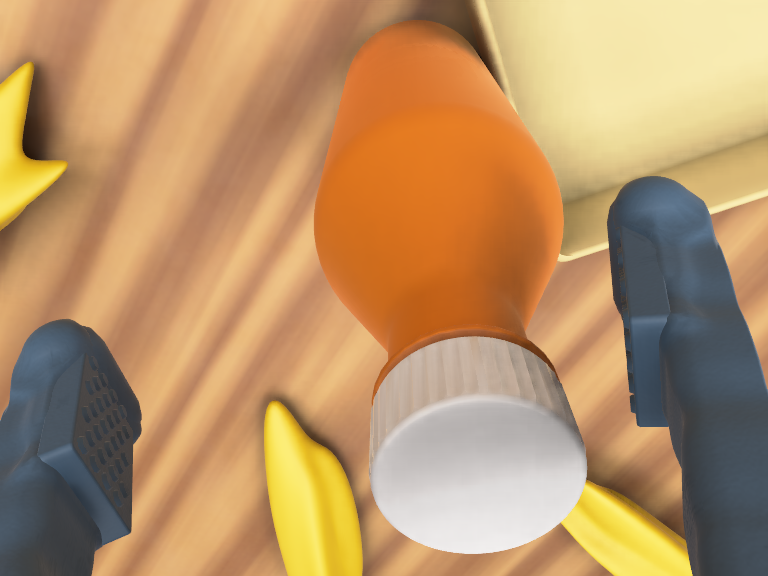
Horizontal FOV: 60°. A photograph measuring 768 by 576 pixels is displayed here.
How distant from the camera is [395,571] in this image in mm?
505

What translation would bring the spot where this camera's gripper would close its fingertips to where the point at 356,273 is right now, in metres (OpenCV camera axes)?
(-0.001, -0.008, 0.017)

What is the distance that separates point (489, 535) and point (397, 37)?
0.22 m

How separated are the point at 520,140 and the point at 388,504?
0.330ft

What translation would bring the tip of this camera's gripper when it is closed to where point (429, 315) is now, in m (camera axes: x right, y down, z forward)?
(0.014, 0.001, -0.014)

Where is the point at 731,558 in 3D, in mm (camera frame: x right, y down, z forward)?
(33, 26, 62)

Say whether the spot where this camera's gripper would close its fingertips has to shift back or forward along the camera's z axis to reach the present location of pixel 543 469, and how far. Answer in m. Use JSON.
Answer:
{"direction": "back", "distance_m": 0.035}

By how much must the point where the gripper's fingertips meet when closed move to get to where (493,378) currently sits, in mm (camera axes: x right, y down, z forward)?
(22, 9, -37)

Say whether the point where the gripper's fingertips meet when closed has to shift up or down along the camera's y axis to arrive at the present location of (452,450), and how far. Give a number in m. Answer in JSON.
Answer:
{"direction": "down", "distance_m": 0.020}

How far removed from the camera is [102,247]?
0.37 m

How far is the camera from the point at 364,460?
1.474 feet

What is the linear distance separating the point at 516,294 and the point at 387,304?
2.7cm

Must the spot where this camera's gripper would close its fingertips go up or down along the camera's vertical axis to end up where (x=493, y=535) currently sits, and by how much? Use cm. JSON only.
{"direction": "down", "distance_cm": 3.6}

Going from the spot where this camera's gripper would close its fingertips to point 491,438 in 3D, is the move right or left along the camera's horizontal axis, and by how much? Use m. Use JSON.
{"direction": "right", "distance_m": 0.021}

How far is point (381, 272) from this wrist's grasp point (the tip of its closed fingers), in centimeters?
1.2

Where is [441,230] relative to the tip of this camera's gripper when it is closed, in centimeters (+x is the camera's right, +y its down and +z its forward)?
(1.8, -1.6, 0.4)

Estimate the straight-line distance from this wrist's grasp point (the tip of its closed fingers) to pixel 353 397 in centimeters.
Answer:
29.5

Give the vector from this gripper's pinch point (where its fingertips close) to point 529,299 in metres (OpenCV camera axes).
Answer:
(0.037, -0.002, 0.008)

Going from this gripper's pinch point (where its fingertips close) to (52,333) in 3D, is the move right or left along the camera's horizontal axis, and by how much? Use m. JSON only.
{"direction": "left", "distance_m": 0.057}

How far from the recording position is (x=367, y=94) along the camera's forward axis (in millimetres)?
206
